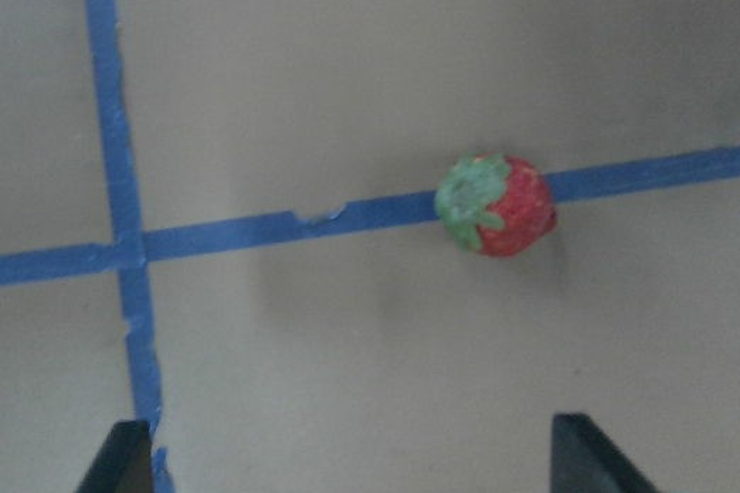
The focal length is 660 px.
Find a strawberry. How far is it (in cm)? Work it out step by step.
Pixel: (491, 201)
Opposite edges: (463, 157), (525, 247)
Size in the image = √((525 − 463)² + (247 − 157)²) = 109 px
Real size ≈ 3.2 cm
Distance = focal length × real size / size in the image = 660 × 3.2 / 109 = 19.4 cm
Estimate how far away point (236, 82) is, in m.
0.21
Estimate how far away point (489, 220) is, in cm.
18.5
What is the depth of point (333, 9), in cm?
21.2
